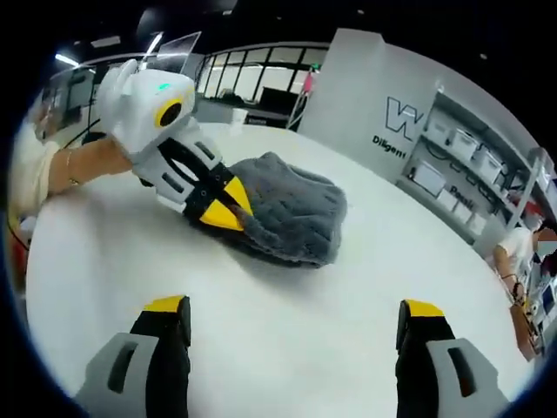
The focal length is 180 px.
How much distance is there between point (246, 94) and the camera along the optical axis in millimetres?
3743

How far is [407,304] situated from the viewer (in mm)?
88

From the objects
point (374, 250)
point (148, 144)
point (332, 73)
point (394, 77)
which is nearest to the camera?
point (148, 144)

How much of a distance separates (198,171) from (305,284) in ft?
0.539

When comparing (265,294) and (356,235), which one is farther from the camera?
(356,235)

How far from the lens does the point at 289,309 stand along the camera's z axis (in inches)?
6.31

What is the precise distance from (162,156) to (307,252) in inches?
6.70

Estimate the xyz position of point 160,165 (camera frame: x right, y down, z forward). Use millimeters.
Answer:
(-119, -49, 139)

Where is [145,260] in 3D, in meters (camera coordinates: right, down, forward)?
(-0.144, 0.045, 0.143)

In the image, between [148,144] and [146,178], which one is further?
[146,178]

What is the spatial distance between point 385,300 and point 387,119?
2.587 metres

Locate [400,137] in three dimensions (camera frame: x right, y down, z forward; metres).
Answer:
(1.508, -1.060, 1.958)

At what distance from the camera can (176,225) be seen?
0.647ft

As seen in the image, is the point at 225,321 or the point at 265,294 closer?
the point at 225,321

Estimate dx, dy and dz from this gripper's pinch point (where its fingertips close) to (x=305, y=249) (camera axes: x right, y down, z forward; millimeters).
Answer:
(6, -24, 47)

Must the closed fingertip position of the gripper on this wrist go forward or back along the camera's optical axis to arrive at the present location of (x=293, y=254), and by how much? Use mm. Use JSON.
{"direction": "forward", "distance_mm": 51}

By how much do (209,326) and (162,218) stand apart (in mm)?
151

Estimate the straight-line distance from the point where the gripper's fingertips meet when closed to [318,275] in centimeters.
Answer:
8.5

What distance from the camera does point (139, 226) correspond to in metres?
0.170

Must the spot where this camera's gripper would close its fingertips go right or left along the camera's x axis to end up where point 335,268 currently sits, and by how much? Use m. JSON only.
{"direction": "right", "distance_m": 0.050}

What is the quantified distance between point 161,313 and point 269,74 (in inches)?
179.85

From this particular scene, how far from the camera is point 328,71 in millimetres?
2077

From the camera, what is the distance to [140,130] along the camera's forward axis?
9.1 centimetres

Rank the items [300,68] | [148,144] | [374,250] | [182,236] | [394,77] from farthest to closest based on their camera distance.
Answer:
1. [300,68]
2. [394,77]
3. [374,250]
4. [182,236]
5. [148,144]

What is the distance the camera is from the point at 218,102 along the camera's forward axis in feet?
6.612

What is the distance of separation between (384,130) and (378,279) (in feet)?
8.256

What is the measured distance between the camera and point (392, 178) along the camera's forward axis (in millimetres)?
2189
